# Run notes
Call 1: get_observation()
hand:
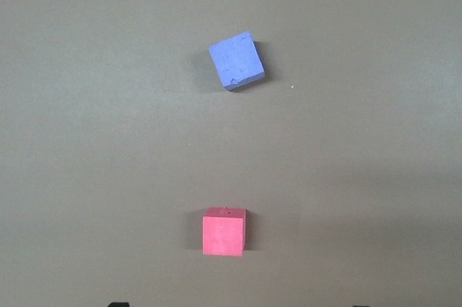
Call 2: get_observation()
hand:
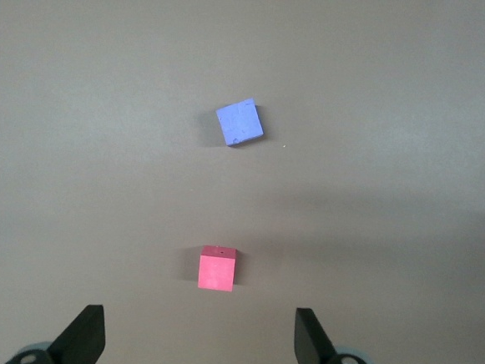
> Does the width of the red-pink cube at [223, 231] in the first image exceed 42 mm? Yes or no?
yes
